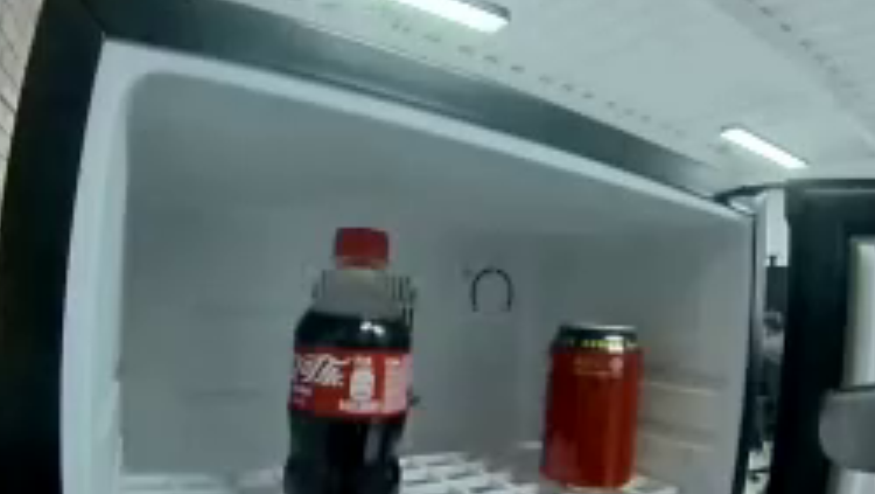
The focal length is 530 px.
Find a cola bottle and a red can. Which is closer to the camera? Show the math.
Cola bottle: at (348, 390), depth ~ 24.2 cm
Red can: at (593, 404), depth ~ 33.2 cm
Depths: 24.2 < 33.2
Closer: cola bottle
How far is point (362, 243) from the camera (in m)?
0.262
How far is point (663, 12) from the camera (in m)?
2.515
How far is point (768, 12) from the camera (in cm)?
234.8
